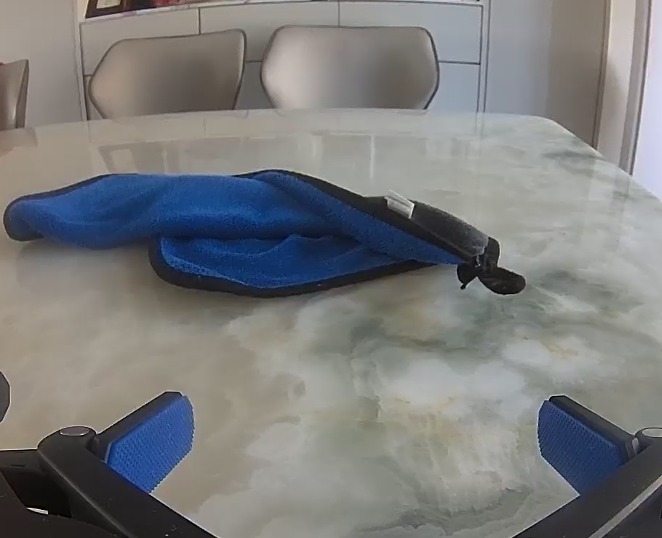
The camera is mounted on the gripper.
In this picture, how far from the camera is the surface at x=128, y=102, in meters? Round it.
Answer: 1.34 m.
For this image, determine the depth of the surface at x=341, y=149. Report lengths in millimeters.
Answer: 603 mm.
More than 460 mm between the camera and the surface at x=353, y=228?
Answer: No.
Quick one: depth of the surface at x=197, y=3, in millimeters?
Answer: 1530 mm.
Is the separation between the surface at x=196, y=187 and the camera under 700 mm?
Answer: Yes.
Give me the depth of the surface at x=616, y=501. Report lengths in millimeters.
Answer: 64 mm.
